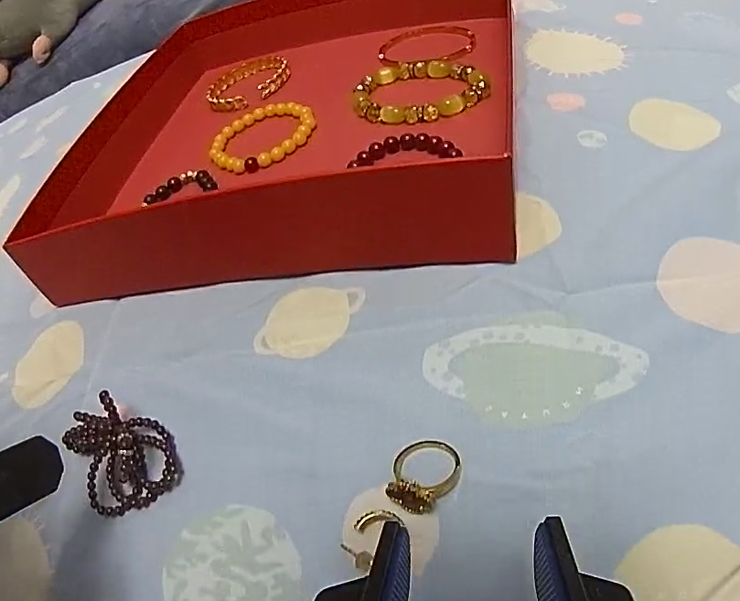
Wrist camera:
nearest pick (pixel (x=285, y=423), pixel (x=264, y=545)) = Pixel (x=264, y=545).
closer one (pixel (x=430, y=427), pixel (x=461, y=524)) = Pixel (x=461, y=524).
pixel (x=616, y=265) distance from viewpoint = 20 cm.
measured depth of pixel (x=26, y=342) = 27 cm.
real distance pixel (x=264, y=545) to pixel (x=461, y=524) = 6 cm.
